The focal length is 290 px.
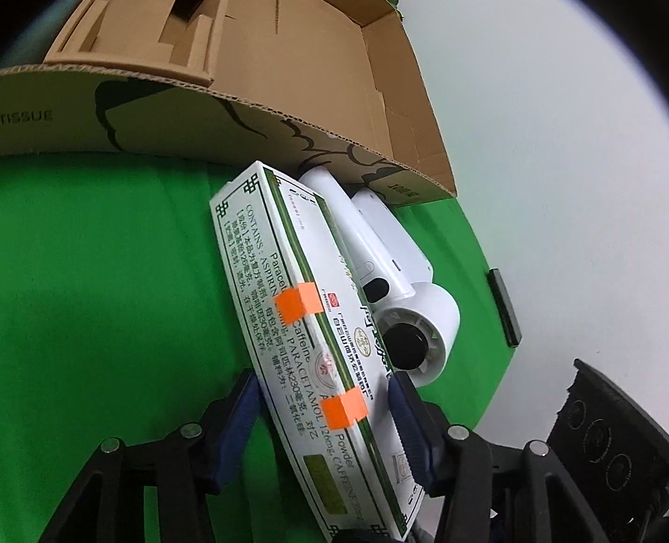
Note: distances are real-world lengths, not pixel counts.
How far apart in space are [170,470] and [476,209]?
2.279 feet

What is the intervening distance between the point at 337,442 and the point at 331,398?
0.018m

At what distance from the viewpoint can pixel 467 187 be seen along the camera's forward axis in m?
0.612

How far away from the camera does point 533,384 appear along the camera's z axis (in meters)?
0.493

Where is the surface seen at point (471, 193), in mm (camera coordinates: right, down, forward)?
(323, -188, 608)

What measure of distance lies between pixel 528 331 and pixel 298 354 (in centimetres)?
61.2

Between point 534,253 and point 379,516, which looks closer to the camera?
point 379,516

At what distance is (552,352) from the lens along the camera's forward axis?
473 mm

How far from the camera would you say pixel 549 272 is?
1.603 ft

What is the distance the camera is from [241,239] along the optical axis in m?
0.124

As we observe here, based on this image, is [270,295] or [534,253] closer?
[270,295]

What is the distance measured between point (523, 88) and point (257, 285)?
2.577ft

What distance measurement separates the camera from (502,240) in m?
0.564

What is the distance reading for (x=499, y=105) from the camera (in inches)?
21.23

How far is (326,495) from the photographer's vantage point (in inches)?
3.66

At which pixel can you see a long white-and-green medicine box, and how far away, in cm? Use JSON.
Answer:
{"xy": [322, 350], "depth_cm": 10.0}

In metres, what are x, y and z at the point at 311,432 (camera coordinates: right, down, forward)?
(-0.009, 0.062, 0.098)

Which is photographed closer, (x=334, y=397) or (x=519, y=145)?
(x=334, y=397)

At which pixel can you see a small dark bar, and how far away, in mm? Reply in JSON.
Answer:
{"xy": [504, 307], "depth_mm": 428}

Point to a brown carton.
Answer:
[64, 120]
